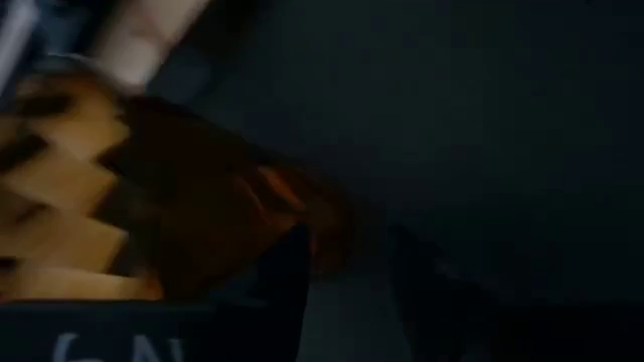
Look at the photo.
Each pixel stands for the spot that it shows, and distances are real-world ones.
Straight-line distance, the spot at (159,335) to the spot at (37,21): 0.40 m.
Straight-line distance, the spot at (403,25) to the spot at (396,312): 0.14 m.
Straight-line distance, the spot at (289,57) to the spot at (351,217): 0.10 m.
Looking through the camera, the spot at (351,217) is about 0.16 m away.
